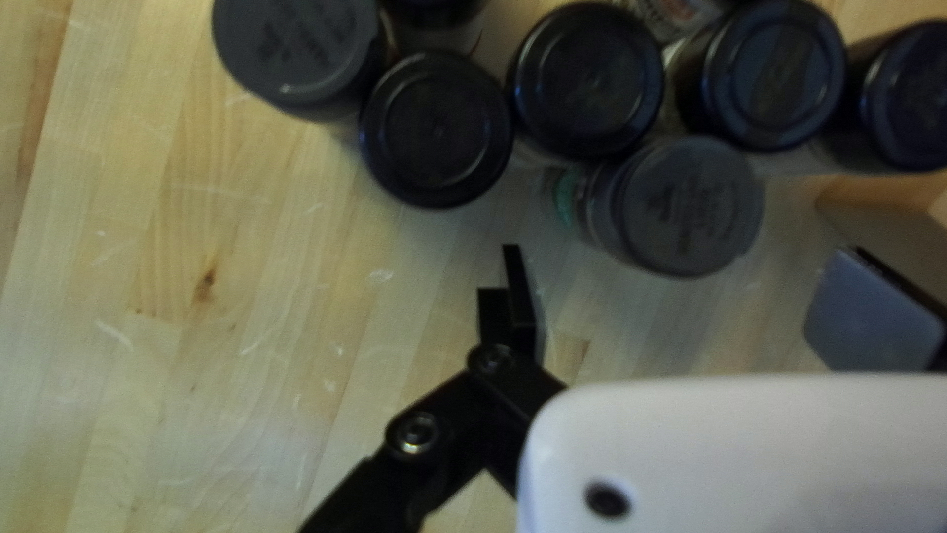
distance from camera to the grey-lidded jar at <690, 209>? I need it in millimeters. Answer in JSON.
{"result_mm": 150}

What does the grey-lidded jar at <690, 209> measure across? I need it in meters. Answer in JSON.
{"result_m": 0.052}

